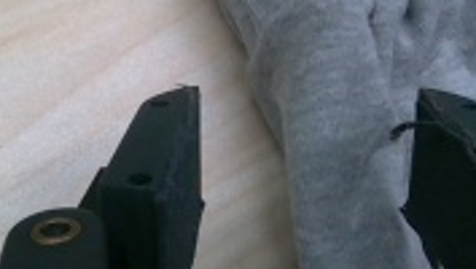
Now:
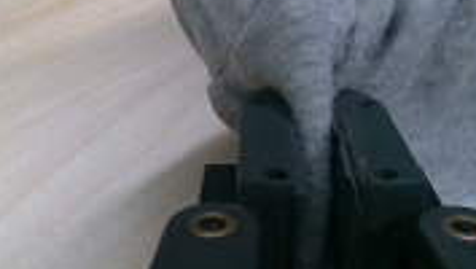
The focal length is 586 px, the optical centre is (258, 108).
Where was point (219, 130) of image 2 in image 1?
hidden
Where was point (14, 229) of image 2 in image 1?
[88, 107]
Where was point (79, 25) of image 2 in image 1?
out of view
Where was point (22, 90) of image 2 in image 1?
out of view
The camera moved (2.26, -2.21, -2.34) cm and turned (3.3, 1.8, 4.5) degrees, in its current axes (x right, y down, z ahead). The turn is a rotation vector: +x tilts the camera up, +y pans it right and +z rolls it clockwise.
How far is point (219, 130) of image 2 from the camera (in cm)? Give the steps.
In image 1: hidden, so can't triangulate
Depth by eye ≈ 18.6 cm
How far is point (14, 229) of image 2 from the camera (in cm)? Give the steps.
In image 1: (88, 107)
Lens distortion: small
Corrected for the turn = (88, 107) rotated by (-3.3, -1.8, -4.5) degrees = (69, 155)
Parallax in y = 155 - 229 = -74 px
Pixels from centre = 155 - 108 = 47 px
Depth = (focal length * move down - pixels from centre * move ahead) / parallax = (586 * (-2.21) - 47 * (-2.34)) / (-74) = (-1295.06 - (-109.98)) / (-74) = -1185.08 / (-74) = 16.0 cm
